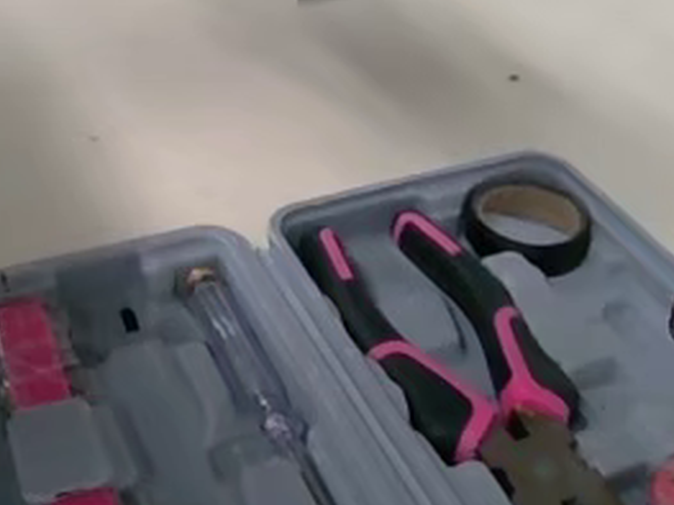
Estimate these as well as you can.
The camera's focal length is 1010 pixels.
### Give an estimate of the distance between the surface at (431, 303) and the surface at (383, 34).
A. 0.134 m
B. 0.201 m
B

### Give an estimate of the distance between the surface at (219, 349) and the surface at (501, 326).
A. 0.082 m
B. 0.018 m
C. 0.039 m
A

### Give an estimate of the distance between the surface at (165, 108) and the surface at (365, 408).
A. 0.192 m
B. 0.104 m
A

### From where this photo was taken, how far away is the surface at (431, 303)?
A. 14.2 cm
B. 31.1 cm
B

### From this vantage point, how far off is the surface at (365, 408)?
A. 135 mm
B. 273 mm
B

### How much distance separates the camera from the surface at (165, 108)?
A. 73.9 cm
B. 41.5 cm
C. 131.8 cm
B

